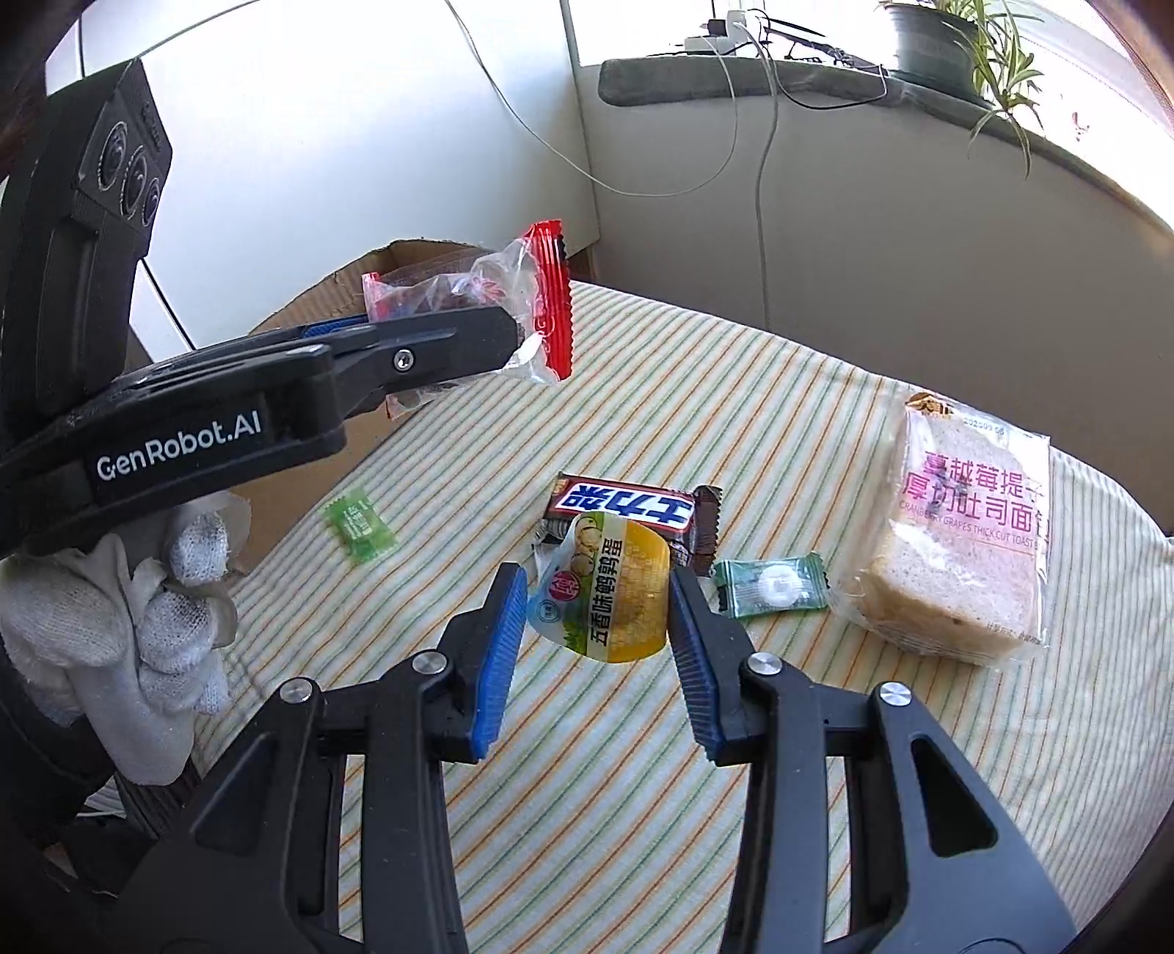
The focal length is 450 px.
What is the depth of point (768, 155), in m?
0.437
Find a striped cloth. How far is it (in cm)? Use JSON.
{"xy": [596, 829], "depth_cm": 11.7}
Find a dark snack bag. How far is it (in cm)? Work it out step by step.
Position in the image: (682, 518)
Edges: (549, 498), (717, 532)
Span in pixels = √((717 - 549)² + (532 - 498)²) = 171 px
Physical span ≈ 7.1 cm
Depth = focal length × physical span / span in pixels = 450 × 7.1 / 171 = 18.7 cm
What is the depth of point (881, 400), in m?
0.222
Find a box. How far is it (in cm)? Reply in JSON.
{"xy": [283, 498], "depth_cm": 20.8}
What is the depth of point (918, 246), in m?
0.387
